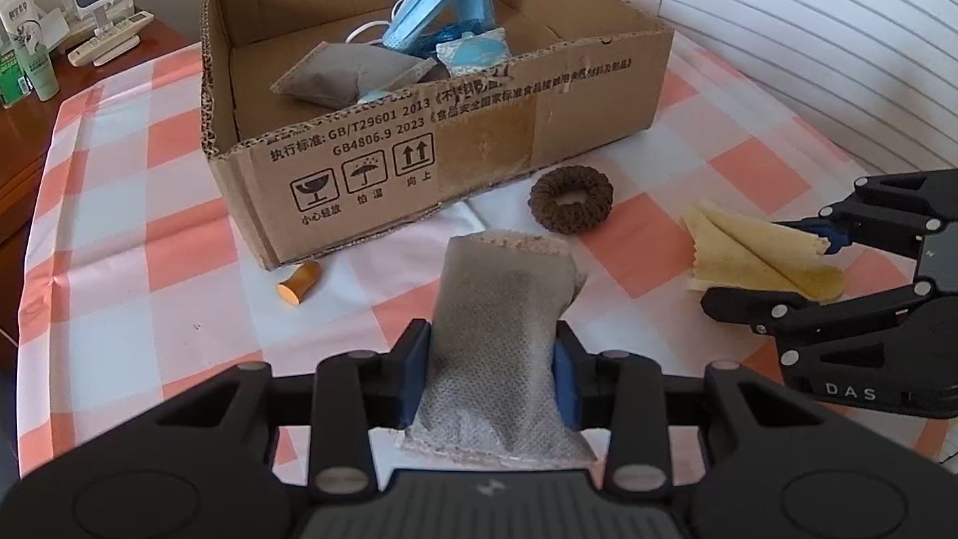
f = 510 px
Determine whether the brown scrunchie at [569, 219] is wider than 4 inches. Nope
Depth of the grey pouch at [332, 75] from the viewer? Answer in inches. The grey pouch at [332, 75] sits about 11.5 inches away.
Tell me how far into the scene the cardboard box at [309, 180] sits, measured from the camera. Answer in inches. It's 8.3 inches away.
dist the grey pouch at [332, 75] to the brown scrunchie at [569, 219]? Answer in inches. Straight line: 6.5 inches.
